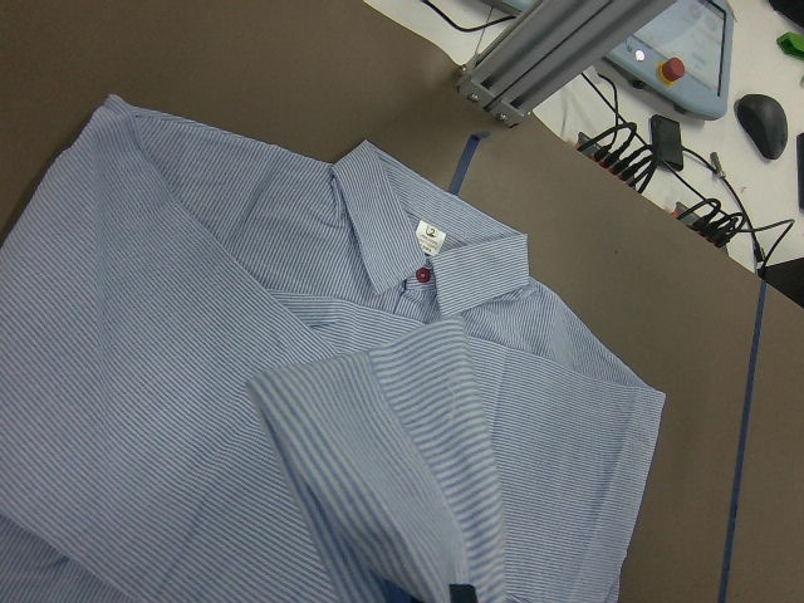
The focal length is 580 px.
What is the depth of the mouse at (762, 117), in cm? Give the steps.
Real span ~ 10.3 cm
Endpoints: (746, 94), (784, 149)
Apparent span = sqrt((784 - 746)**2 + (149 - 94)**2) = 67 px
Distance from the camera = focal length * real span / apparent span = 580 * 10.3 / 67 = 89.2 cm
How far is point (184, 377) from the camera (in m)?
0.375
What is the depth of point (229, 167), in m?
0.420
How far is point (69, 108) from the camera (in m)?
0.380
